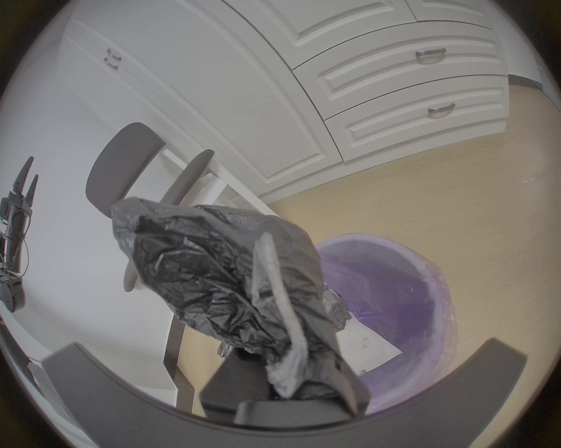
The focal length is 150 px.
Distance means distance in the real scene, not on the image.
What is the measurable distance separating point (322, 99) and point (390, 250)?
448 mm

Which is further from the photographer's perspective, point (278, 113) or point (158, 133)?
point (158, 133)

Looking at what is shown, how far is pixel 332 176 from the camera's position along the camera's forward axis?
2.015 feet

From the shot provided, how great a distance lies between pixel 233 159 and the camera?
60.6cm

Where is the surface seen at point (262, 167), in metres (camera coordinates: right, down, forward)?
(-0.078, -0.246, 0.628)

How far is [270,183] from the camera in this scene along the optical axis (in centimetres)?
70.1

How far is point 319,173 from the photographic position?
0.614 m

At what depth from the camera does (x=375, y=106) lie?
1.103ft

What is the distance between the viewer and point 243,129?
19.08 inches

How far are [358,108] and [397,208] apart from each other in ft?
1.086

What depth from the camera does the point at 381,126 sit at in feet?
1.251

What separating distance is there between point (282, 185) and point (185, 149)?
485 millimetres

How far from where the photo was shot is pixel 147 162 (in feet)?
1.489

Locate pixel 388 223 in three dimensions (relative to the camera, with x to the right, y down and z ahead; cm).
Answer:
(32.6, -0.2, 39.8)

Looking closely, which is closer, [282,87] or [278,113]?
[282,87]

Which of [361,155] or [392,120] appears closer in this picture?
[392,120]

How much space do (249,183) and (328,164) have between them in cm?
37.9

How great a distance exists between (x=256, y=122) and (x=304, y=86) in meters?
0.198

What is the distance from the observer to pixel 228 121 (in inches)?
18.12

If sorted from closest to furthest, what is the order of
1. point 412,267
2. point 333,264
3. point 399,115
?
point 412,267 < point 333,264 < point 399,115

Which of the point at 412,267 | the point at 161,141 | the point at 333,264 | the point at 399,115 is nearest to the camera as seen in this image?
the point at 412,267

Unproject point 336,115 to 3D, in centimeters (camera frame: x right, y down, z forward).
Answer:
(17.5, -33.8, 39.5)

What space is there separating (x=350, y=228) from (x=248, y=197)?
0.339m
